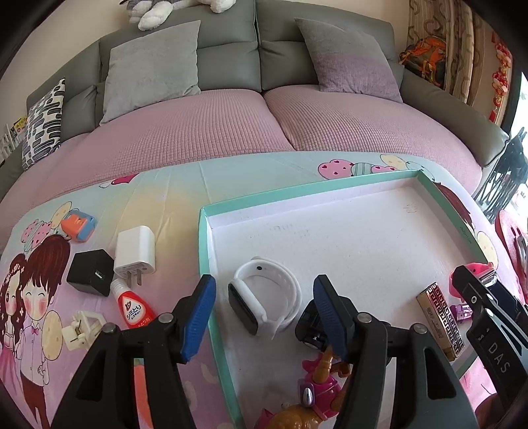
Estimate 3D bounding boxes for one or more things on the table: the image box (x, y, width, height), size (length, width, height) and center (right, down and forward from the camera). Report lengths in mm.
1. white power adapter: [114, 225, 41, 62], [49, 43, 22], [-124, 39, 165] mm

